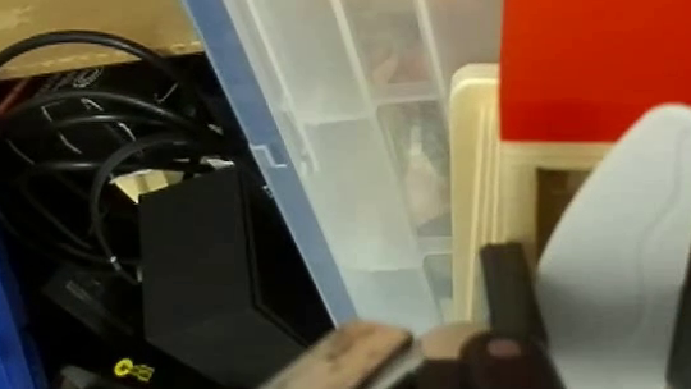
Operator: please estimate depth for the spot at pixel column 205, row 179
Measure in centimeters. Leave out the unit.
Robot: 49.1
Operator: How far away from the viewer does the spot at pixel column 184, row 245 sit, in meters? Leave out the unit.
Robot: 0.477
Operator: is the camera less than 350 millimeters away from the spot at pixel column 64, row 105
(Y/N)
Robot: N
